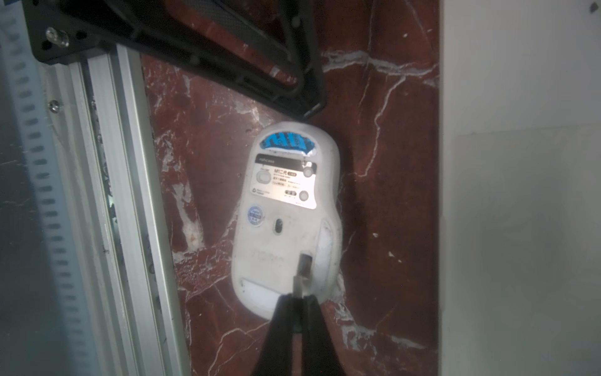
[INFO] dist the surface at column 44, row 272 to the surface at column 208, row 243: 18.3 centimeters
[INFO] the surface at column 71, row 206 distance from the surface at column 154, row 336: 13.1 centimeters
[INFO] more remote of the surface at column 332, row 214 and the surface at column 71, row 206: The surface at column 71, row 206
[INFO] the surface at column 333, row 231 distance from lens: 10.8 centimeters
